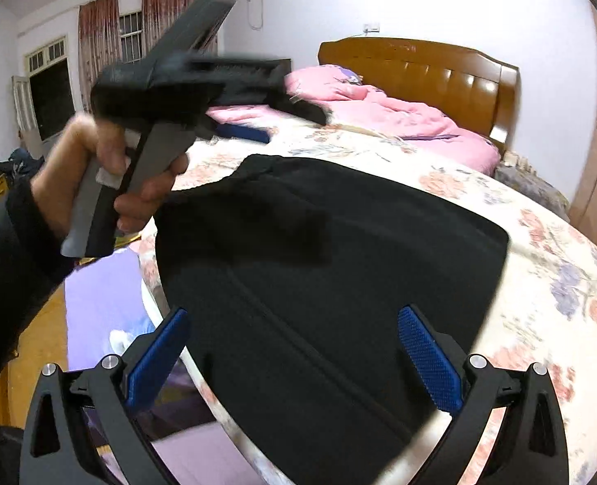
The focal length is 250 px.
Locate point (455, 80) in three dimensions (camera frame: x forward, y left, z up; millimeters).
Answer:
(1171, -1031, 1052)

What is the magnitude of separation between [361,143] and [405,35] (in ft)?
5.750

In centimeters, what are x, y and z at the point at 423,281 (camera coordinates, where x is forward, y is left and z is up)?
(16.9, -9.1, -2.9)

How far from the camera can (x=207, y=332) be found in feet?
0.464

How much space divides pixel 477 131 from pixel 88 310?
187.7 cm

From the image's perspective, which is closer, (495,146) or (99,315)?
(99,315)

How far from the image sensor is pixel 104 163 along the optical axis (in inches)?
4.74

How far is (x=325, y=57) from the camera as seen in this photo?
1942mm

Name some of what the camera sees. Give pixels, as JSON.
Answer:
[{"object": "flowered bedspread", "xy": [539, 253]}, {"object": "black pants", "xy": [333, 294]}]

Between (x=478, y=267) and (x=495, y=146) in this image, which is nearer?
(x=478, y=267)

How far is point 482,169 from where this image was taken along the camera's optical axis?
0.900m

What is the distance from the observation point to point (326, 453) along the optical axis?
0.089 meters

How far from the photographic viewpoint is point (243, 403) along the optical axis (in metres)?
0.112

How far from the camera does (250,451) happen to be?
114 mm

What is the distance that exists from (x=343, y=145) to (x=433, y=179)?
213mm

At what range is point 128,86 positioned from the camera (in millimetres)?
102

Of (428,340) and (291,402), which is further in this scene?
(291,402)

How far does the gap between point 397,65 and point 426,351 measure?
2.041 meters
